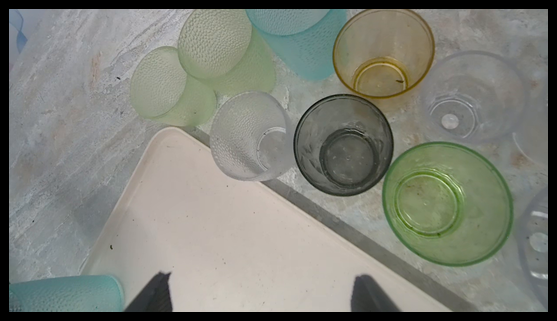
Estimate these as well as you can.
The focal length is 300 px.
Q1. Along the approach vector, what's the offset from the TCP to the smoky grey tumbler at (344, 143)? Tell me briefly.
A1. 19.2 cm forward.

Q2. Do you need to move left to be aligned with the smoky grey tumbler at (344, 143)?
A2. no

